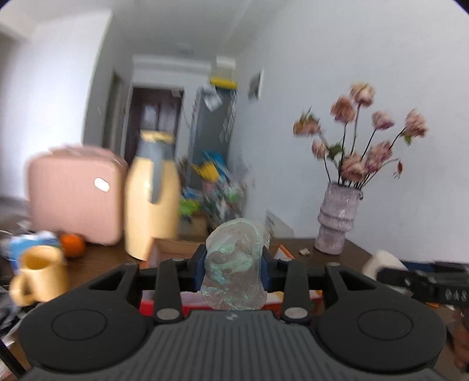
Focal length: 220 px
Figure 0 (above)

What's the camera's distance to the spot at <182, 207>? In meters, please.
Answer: 2.80 metres.
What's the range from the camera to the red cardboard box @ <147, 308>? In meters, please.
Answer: 0.27 metres.
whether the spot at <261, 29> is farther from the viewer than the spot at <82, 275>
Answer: Yes.
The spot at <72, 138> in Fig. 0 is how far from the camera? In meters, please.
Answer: 2.09 metres.
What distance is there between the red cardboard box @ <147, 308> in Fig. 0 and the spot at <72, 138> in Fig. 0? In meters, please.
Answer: 2.74 metres.
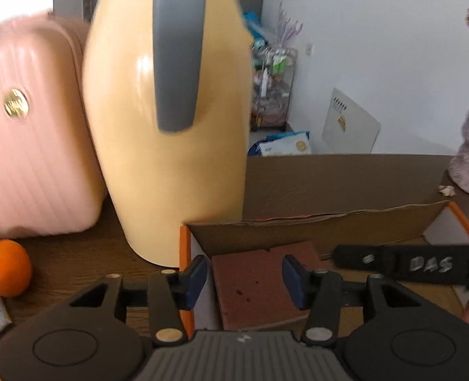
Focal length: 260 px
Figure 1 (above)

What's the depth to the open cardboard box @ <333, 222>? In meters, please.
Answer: 0.24 metres.
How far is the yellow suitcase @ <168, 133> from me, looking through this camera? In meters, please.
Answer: 0.15 metres.
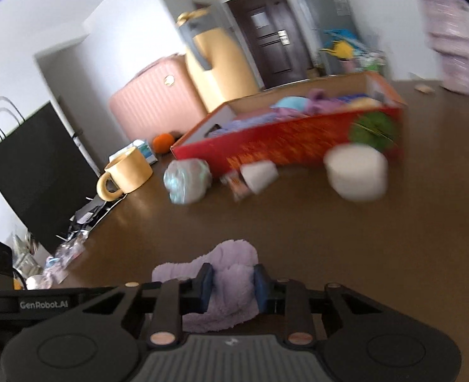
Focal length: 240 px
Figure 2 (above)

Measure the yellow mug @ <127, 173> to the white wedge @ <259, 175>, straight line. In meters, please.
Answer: 0.33 metres.
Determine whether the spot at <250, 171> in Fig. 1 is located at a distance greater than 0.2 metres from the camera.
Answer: Yes.
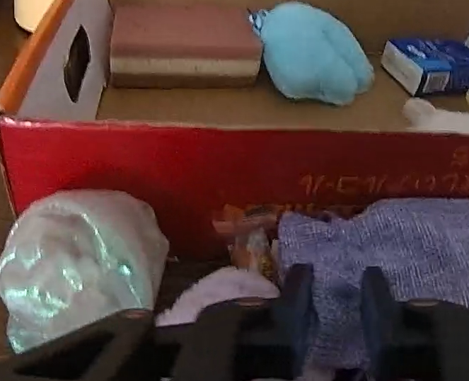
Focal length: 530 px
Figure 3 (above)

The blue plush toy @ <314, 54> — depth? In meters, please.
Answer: 0.33 metres.
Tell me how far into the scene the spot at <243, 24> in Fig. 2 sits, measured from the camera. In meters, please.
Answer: 3.84 metres.
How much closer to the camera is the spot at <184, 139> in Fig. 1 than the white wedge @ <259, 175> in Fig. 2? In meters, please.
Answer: 0.13 metres.
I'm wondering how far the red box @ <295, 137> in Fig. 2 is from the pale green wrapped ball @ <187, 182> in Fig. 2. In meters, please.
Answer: 0.15 metres.
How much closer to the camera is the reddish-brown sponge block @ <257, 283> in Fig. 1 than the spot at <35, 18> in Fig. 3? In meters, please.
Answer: 0.18 metres.
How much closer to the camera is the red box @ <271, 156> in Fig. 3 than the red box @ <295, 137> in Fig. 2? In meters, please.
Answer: 0.08 metres.
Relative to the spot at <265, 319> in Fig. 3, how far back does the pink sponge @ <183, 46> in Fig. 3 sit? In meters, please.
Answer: 0.23 metres.
